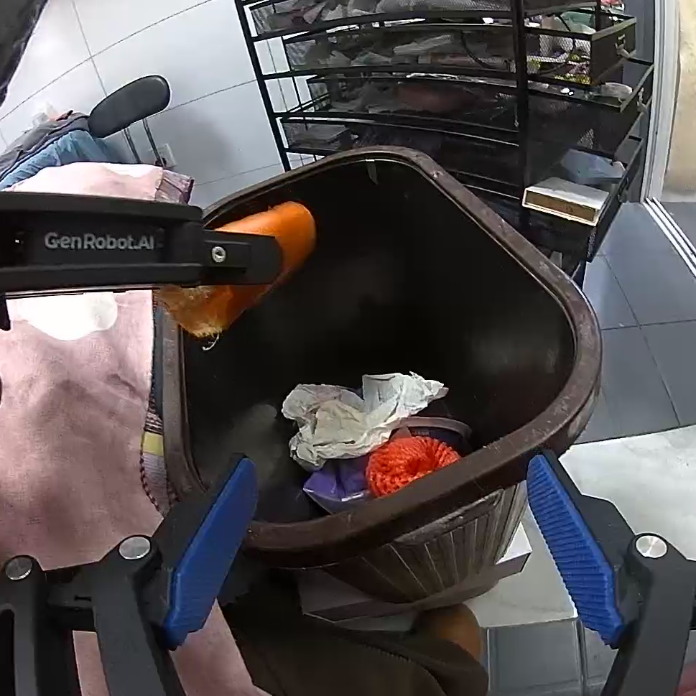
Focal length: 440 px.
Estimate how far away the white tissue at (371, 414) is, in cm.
41.0
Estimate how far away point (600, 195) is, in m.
0.503
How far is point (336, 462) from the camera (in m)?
0.397
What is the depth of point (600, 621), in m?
0.063
